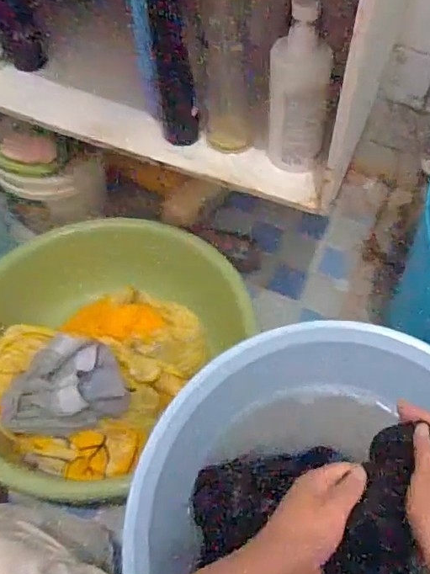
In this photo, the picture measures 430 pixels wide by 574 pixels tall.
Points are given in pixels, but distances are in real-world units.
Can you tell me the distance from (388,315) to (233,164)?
46.8 centimetres

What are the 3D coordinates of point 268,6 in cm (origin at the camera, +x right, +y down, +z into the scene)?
(5.6, -28.4, 51.3)

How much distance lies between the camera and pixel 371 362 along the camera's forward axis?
22.64 inches

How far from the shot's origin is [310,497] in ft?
1.248

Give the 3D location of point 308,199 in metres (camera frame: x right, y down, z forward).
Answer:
(0.114, -0.105, 0.600)

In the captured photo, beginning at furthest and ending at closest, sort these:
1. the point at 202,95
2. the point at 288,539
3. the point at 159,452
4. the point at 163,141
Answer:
the point at 163,141, the point at 202,95, the point at 159,452, the point at 288,539

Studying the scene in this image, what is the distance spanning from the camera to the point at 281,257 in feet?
3.132

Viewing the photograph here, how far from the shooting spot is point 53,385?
2.267ft

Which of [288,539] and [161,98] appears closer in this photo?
[288,539]

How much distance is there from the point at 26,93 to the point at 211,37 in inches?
12.81

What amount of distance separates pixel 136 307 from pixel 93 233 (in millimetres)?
142

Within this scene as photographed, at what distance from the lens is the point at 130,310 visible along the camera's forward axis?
2.703ft

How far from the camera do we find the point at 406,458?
16.46 inches

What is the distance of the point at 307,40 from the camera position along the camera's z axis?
511 mm

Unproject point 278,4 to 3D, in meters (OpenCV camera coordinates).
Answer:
(0.066, -0.282, 0.505)

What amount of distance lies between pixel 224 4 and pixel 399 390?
45.6cm

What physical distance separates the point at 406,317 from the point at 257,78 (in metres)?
0.554

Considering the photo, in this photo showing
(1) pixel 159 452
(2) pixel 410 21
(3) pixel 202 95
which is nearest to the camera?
(1) pixel 159 452

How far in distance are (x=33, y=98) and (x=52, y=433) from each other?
0.460 meters

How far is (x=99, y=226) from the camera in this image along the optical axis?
868 millimetres

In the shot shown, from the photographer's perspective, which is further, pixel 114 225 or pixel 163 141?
pixel 114 225

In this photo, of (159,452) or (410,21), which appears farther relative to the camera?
(410,21)

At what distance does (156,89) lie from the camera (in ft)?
2.103
